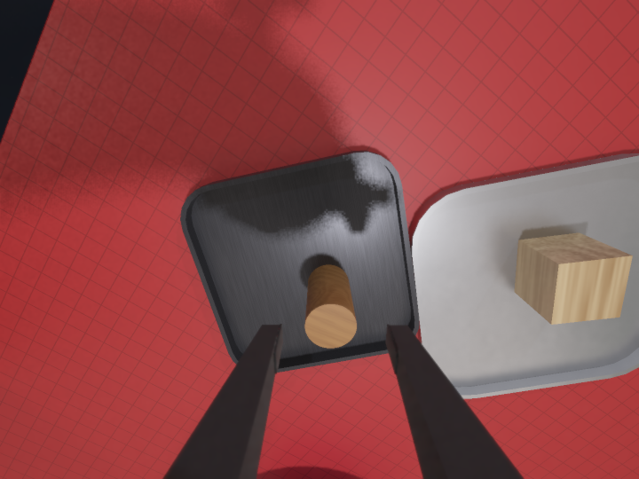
**Question:** please estimate depth for the cube at (571, 278)
Use mm.
**Answer:** 192

**Question:** So how far is the cube at (571, 278) from the cylinder at (329, 308), in mm?
**Answer:** 143

**Question:** Please report the distance between the lens and the cylinder at (329, 308). Use mm.
**Answer:** 185

**Question:** Is the surface at (590, 271) located more distant from the camera compared to the surface at (215, 346)? Yes or no?
**Answer:** no

**Question:** Depth check: is the surface at (616, 38) in front of the surface at (603, 326) from the camera's point of view? Yes or no?
**Answer:** yes

**Question:** Depth-wise, which is further back, the surface at (324, 10) or the surface at (116, 224)?
**Answer:** surface at (116, 224)

**Question:** I want to know how far the surface at (215, 346) is from the surface at (324, 10). Use mm.
**Answer:** 243

**Question:** How far is the tray at (299, 235) from where the picture was taken, in mm?
**Answer:** 227

